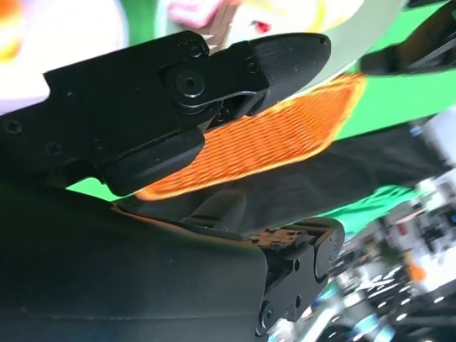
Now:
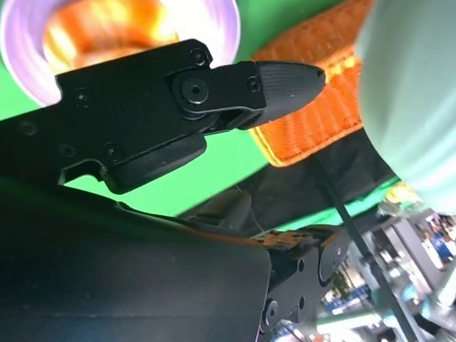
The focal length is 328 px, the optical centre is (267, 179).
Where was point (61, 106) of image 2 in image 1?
on the gripper
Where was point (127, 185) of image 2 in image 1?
on the gripper
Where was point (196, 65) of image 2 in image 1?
on the gripper
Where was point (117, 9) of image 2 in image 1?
out of view
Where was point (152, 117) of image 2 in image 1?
on the gripper
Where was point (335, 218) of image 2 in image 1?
hidden
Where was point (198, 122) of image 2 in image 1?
on the gripper
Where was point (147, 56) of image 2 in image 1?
on the gripper
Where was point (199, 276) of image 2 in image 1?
on the gripper
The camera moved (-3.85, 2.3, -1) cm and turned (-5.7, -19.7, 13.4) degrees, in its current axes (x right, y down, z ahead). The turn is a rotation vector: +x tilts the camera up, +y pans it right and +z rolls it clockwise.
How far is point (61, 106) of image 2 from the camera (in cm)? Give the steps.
Same point in image 1: it moves with the camera, so can't triangulate
Depth ≈ 6.5 cm
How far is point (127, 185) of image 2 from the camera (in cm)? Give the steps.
Same point in image 1: it moves with the camera, so can't triangulate
Depth ≈ 7.8 cm
